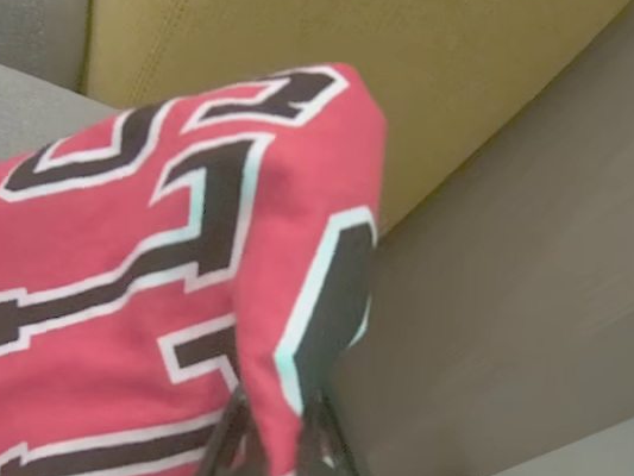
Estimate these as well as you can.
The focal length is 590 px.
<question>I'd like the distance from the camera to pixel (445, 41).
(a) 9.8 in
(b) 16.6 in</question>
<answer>(b)</answer>
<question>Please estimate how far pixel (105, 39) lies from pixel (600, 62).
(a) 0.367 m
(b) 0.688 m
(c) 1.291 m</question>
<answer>(a)</answer>
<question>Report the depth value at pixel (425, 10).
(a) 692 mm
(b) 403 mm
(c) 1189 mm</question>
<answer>(b)</answer>
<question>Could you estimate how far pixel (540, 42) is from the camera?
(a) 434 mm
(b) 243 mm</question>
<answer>(a)</answer>
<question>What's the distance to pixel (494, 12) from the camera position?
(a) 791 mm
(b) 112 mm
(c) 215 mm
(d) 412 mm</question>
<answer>(d)</answer>
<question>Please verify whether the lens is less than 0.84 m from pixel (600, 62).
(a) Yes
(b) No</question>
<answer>(a)</answer>
